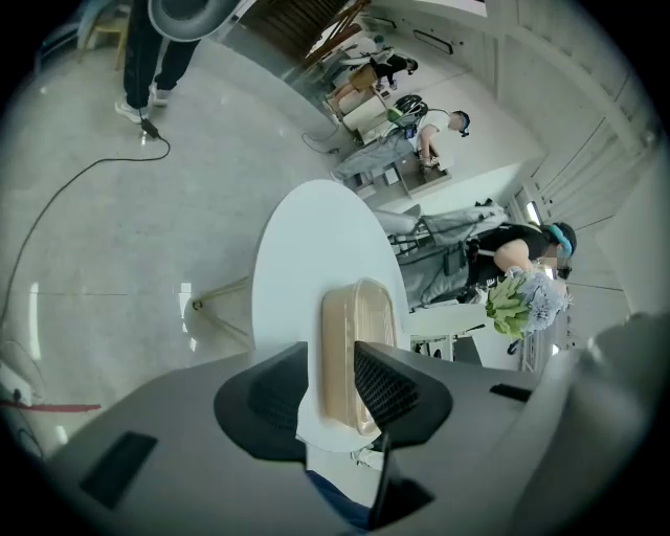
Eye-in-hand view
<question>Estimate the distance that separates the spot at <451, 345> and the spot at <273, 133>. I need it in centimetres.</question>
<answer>about 304.8 centimetres</answer>
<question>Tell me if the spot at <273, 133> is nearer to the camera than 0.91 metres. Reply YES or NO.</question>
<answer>NO</answer>
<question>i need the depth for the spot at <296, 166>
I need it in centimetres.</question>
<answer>about 138.7 centimetres</answer>
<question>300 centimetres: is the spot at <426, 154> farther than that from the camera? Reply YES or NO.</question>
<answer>NO</answer>
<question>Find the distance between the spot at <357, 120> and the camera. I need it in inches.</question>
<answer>about 93.5 inches</answer>
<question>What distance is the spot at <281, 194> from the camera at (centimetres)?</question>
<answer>about 116.0 centimetres</answer>
